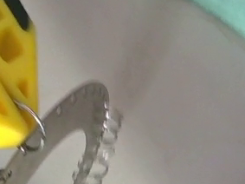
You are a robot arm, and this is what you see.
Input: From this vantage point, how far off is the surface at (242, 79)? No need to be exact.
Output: ~37 centimeters
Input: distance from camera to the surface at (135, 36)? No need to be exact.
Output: ~40 centimeters
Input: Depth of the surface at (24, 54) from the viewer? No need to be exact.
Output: ~12 centimeters
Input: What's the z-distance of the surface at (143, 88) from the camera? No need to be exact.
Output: ~36 centimeters
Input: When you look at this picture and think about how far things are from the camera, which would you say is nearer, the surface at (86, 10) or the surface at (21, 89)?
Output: the surface at (21, 89)
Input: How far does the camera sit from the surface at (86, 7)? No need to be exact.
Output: ~42 centimeters
